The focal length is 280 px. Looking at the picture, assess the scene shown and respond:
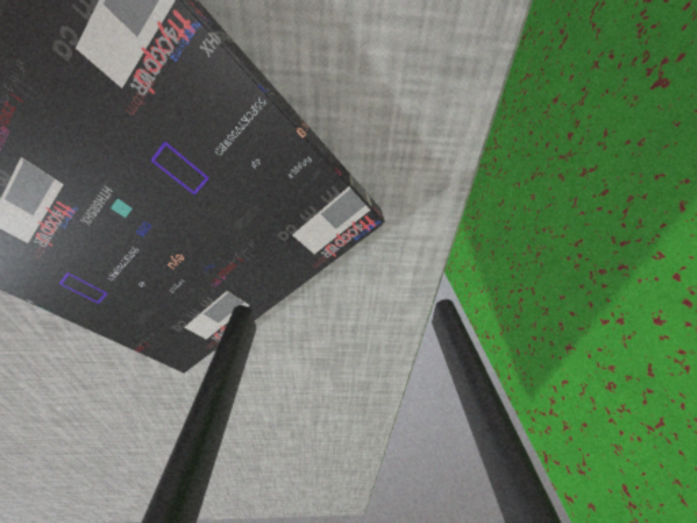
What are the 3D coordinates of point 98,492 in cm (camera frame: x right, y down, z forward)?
(-25.3, 23.3, 28.7)

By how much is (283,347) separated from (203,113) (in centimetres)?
12.5

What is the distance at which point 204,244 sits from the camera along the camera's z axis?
0.356 ft

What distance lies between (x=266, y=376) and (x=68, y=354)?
0.111m

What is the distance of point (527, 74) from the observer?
49.7 cm

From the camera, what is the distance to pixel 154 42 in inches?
2.88

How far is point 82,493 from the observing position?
0.942ft

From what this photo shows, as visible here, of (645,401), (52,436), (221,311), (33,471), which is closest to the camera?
(221,311)

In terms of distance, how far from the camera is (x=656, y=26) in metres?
0.299

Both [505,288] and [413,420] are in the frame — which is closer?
[505,288]

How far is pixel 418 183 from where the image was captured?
0.111 m

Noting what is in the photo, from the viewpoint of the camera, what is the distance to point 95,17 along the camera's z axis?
0.070 metres

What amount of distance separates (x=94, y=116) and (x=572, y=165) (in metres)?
0.509

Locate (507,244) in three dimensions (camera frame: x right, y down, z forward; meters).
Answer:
(0.302, -0.032, 0.540)

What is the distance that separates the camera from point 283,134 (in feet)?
0.285

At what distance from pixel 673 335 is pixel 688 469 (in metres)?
0.120

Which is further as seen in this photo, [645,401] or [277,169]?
[645,401]
